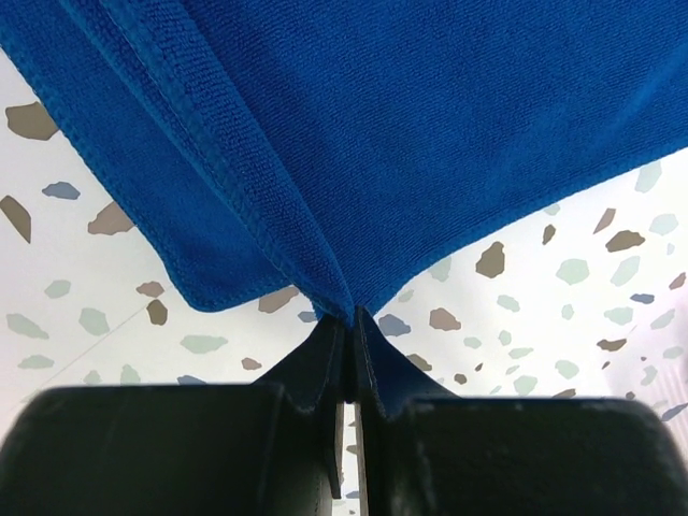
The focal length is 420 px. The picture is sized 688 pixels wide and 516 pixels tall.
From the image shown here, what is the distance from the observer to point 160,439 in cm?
3.1

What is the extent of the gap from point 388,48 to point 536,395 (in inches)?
8.67

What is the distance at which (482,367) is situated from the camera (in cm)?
23.8

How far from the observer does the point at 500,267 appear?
0.20 metres

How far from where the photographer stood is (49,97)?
12.9cm

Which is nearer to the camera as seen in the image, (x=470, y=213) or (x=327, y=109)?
(x=327, y=109)

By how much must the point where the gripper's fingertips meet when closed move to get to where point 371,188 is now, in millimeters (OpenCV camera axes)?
(9, -47, 14)

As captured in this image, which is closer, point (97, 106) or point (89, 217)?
point (97, 106)

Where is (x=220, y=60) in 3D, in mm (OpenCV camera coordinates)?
(-41, -64, 131)

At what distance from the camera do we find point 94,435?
3.1cm

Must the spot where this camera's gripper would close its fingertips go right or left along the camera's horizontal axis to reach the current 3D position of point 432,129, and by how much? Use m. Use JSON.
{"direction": "right", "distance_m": 0.031}

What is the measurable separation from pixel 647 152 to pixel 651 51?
0.125ft

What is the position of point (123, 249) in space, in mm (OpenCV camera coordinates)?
(-91, -6, 166)

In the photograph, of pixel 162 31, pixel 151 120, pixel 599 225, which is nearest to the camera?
pixel 162 31

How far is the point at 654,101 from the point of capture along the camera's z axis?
0.16 m

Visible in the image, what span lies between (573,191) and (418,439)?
173 millimetres

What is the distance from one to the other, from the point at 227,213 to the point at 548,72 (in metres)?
0.13

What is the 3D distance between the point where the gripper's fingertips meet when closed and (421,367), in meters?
0.10

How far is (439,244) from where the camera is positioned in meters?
0.18

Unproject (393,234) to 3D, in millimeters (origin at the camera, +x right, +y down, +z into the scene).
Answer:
(17, -12, 173)

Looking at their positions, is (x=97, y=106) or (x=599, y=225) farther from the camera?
(x=599, y=225)

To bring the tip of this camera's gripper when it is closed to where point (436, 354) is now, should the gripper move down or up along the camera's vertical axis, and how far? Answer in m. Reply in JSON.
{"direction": "down", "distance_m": 0.030}

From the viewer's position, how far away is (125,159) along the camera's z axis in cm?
14.2

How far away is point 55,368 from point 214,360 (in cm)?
7.0

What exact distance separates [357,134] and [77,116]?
9.1 centimetres

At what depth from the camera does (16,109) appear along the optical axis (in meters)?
0.13

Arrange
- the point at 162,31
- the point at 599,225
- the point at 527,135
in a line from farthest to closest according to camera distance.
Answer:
the point at 599,225
the point at 527,135
the point at 162,31
